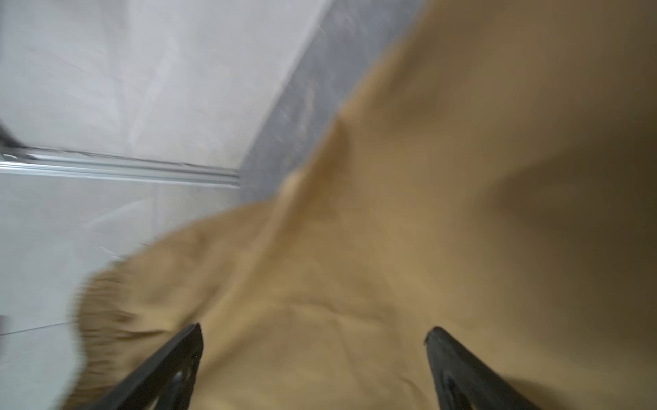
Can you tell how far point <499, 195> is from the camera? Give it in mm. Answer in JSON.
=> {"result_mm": 137}
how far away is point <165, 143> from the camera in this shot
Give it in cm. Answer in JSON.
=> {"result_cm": 49.0}
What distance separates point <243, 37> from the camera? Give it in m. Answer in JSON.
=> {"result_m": 0.319}
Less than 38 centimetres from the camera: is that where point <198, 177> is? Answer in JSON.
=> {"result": false}
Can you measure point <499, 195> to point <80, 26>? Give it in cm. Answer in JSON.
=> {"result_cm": 45.9}
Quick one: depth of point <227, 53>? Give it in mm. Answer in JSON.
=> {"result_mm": 337}
